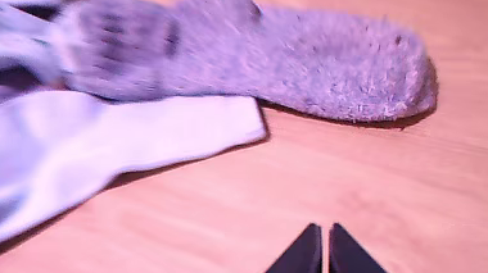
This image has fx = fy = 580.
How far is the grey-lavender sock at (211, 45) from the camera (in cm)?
35.5
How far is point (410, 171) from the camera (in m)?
0.32
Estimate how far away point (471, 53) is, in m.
0.38
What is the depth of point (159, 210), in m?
0.32
